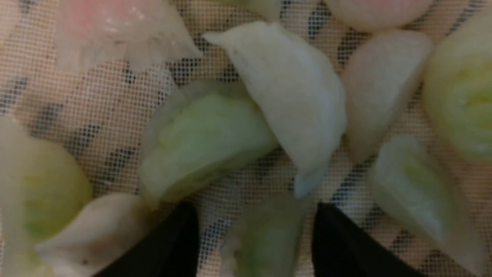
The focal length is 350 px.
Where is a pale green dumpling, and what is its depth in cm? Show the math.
Position in the image: (267, 238)
Edges: (229, 228), (299, 242)
Span in pixels = sqrt((299 - 229)**2 + (242 - 228)**2) = 71 px
Physical span ~ 2.3 cm
Depth = focal length * physical span / span in pixels = 350 * 2.3 / 71 = 11.3 cm
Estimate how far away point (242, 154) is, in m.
0.101
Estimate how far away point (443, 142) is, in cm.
11.4
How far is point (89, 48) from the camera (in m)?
0.108
